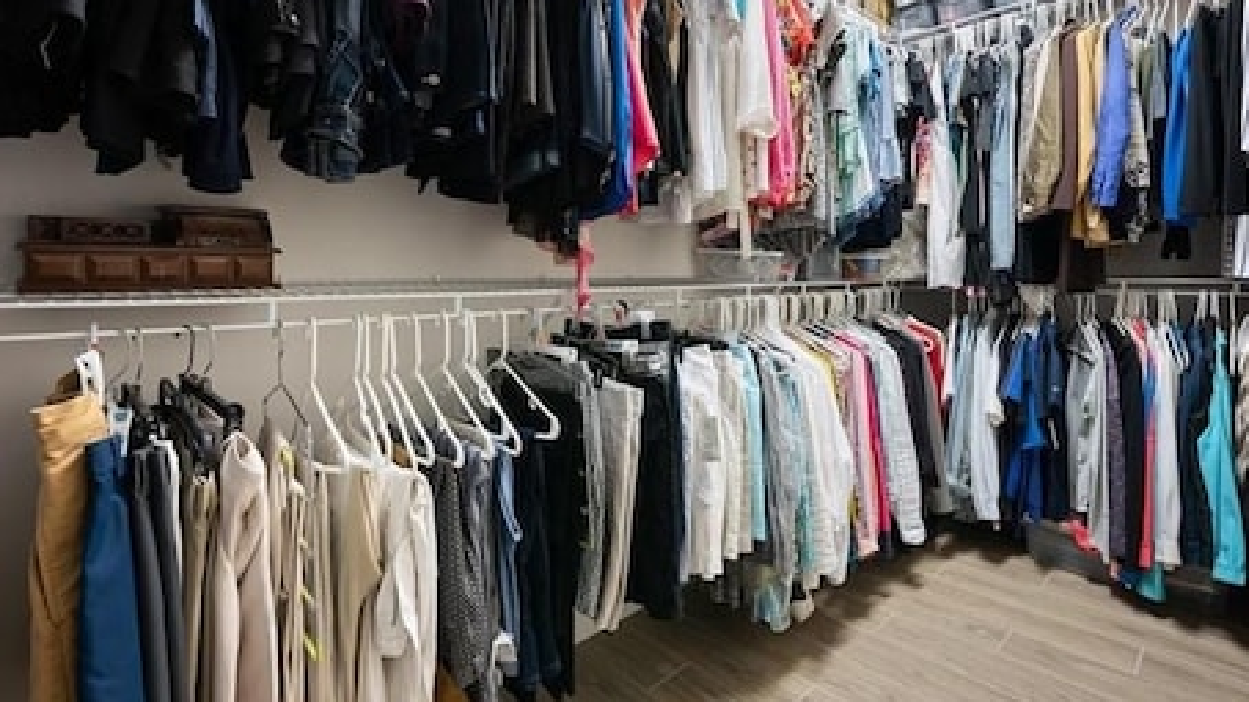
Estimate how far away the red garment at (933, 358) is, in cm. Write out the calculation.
Edge pixels: (906, 316), (945, 404)
Physical span ≈ 37.2 cm
Span in the image = sqrt((945 - 906)^2 + (404 - 316)^2) = 96 px
Focal length ≈ 620 px
Depth = focal length * physical span / span in the image = 620 * 37.2 / 96 = 240.2 cm
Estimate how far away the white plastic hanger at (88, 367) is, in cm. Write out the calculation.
Edge pixels: (91, 324), (102, 403)
Physical span ≈ 11.3 cm
Span in the image = sqrt((102 - 91)^2 + (403 - 324)^2) = 80 px
Depth = focal length * physical span / span in the image = 620 * 11.3 / 80 = 87.6 cm
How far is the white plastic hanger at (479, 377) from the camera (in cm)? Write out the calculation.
Edge pixels: (463, 313), (512, 455)
Physical span ≈ 29.5 cm
Span in the image = sqrt((512 - 463)^2 + (455 - 313)^2) = 150 px
Depth = focal length * physical span / span in the image = 620 * 29.5 / 150 = 121.9 cm
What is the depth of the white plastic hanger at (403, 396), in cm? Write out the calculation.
Edge pixels: (381, 317), (424, 466)
Physical span ≈ 29.6 cm
Span in the image = sqrt((424 - 381)^2 + (466 - 317)^2) = 155 px
Depth = focal length * physical span / span in the image = 620 * 29.6 / 155 = 118.4 cm
